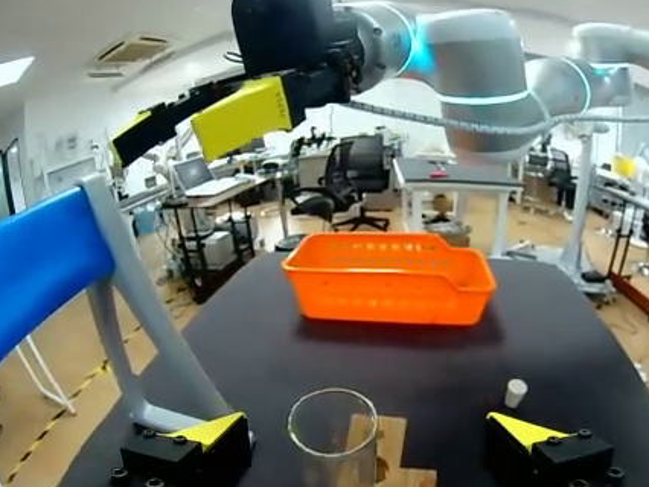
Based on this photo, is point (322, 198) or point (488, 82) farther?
point (322, 198)

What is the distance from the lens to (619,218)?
8.725ft

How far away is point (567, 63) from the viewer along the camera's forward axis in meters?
0.31

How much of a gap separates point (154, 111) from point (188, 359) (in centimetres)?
18.7

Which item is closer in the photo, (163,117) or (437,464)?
(163,117)

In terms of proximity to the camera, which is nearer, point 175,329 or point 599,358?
point 175,329

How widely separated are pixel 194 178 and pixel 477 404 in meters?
2.25

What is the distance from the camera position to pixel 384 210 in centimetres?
396.5

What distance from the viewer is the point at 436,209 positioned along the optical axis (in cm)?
381.8

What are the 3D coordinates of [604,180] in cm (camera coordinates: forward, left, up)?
(322.1, -379.8, 111.6)

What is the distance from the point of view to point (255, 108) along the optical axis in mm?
124

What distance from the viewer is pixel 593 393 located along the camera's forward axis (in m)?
0.25

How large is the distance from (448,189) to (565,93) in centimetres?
135.0

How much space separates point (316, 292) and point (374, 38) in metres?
0.33

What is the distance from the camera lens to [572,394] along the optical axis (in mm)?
259

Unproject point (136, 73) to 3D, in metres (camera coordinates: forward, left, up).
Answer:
(3.730, 2.825, 2.639)

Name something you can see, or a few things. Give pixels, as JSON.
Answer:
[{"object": "clear test tube", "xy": [334, 471]}]

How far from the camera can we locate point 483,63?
246 millimetres
